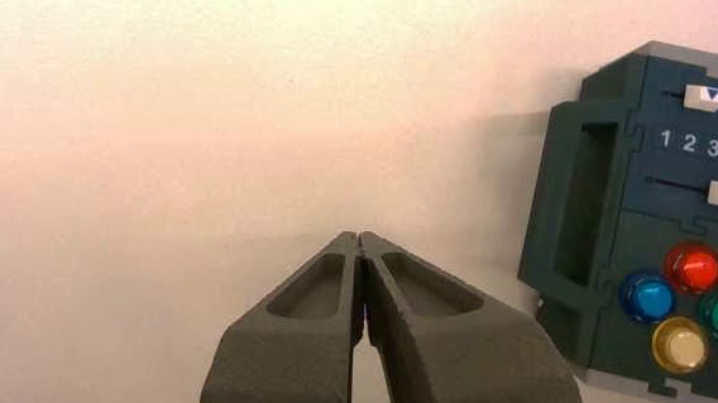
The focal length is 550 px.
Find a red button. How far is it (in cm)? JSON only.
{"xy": [693, 268], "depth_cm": 32.1}
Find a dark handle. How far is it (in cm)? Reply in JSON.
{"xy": [575, 205], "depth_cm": 37.2}
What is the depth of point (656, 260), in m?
0.333
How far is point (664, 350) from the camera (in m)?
0.323
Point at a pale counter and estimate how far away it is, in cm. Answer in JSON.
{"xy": [170, 167], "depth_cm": 44.1}
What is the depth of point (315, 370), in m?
0.074
